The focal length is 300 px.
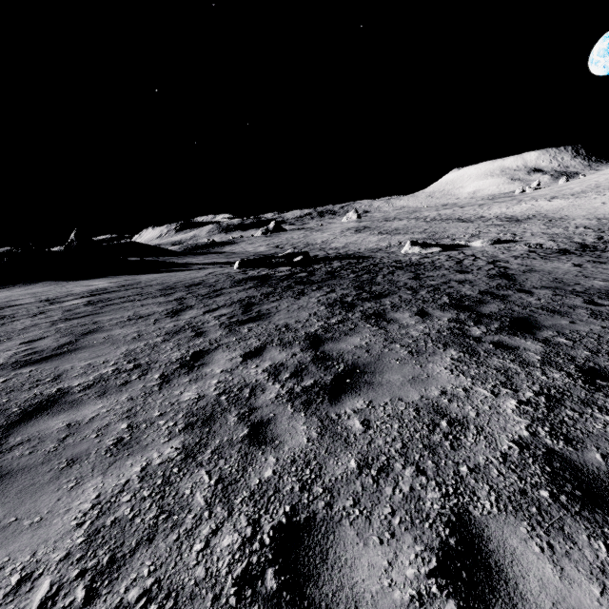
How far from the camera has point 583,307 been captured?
22.5ft

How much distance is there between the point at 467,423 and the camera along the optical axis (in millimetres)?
3033

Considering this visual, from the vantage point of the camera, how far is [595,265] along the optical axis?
1404 cm

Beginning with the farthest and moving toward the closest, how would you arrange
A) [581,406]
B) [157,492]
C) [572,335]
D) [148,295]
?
1. [148,295]
2. [572,335]
3. [581,406]
4. [157,492]

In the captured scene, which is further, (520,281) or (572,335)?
(520,281)

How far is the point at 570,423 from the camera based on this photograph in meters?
2.87

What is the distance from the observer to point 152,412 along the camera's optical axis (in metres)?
3.71

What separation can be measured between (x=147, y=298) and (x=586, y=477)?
1297 cm

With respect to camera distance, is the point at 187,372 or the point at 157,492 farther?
the point at 187,372

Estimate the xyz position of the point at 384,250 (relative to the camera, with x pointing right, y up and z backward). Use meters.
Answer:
(9.13, 6.10, -34.56)

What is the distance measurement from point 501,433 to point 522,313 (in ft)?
16.2

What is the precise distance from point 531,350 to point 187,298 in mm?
10364

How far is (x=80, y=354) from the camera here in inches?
237

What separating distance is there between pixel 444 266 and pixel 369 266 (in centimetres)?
416

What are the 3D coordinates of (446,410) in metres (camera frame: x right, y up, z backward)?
(1.54, -1.15, -3.29)

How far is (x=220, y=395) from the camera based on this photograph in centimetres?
401

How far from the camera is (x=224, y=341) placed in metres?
6.18

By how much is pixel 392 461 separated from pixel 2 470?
364 centimetres

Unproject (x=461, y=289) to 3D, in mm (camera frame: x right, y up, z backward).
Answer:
(5055, 473, -9773)

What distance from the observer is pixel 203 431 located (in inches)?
128

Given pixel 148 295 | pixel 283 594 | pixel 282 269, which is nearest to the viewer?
pixel 283 594

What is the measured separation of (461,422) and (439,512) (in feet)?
3.87

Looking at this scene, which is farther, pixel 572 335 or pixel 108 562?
pixel 572 335
